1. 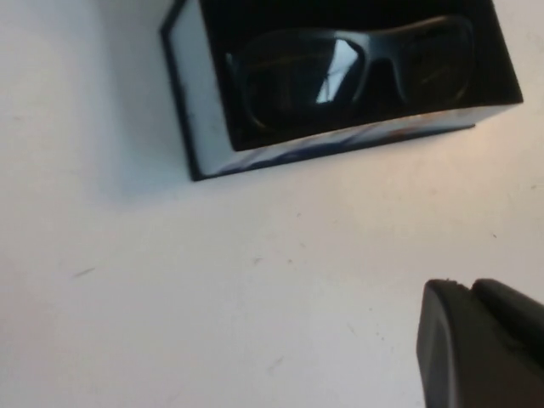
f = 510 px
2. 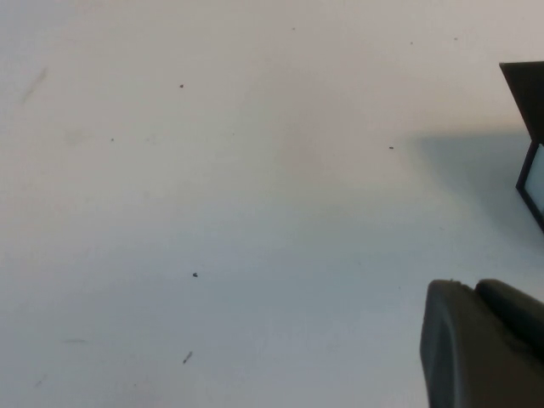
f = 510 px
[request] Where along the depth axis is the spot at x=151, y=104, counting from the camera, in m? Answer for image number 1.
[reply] 0.216 m
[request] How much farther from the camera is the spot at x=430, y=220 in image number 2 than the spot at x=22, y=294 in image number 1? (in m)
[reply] 0.105 m
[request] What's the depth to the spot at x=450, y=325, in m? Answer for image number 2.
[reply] 0.087 m
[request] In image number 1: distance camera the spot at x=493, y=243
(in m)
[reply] 0.266 m
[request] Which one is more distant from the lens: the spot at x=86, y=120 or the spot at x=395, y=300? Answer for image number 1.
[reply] the spot at x=395, y=300
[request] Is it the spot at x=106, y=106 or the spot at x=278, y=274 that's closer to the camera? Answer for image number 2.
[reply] the spot at x=278, y=274
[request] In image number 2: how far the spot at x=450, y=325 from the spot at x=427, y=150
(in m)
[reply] 0.263 m
